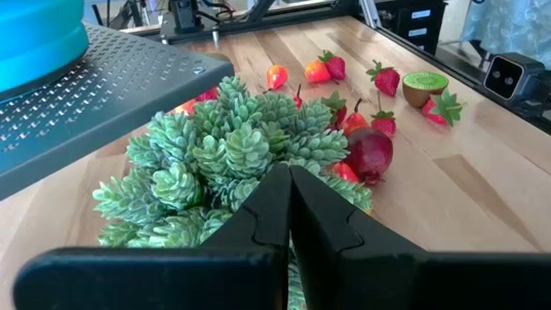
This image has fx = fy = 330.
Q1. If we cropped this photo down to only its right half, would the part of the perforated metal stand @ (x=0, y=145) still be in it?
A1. No

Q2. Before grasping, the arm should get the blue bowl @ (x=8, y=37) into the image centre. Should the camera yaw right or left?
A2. Left

